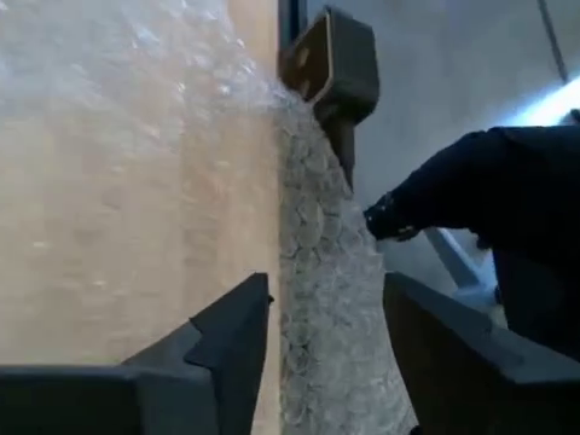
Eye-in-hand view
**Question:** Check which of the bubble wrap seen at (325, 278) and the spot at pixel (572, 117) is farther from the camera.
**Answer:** The spot at pixel (572, 117) is further.

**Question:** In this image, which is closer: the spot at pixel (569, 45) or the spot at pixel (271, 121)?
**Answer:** The spot at pixel (271, 121), it seems.

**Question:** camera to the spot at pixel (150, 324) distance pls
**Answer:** Depth: 13.8 cm.

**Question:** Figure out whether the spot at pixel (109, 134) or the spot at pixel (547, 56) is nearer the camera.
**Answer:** I'd say the spot at pixel (109, 134).

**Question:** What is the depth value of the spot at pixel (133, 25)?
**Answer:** That's 17.0 cm.

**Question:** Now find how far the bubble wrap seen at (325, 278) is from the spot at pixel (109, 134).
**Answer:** roughly 10.8 cm

